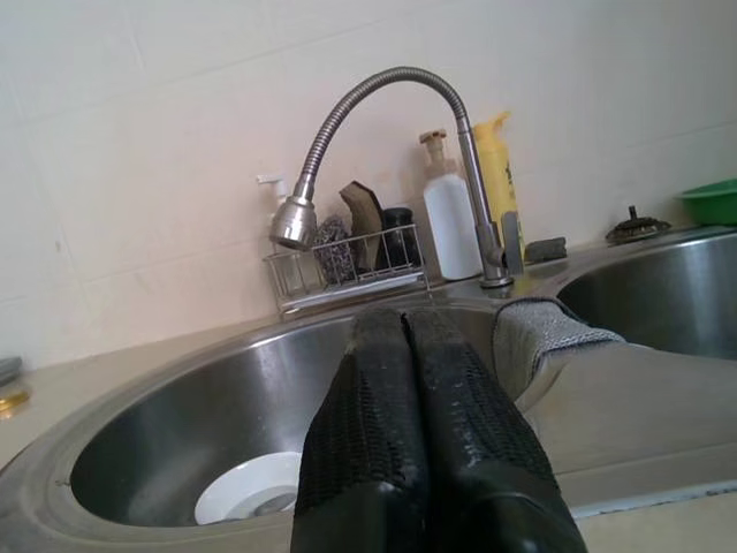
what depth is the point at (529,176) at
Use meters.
It's about 0.618m away.
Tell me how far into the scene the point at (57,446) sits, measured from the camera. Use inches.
The camera is 14.0in from the point at (57,446).
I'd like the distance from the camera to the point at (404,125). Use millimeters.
I'd estimate 623mm.
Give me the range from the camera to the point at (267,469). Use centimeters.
Approximately 49.2cm.
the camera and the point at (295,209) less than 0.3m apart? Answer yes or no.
No
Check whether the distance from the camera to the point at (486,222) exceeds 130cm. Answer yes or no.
No
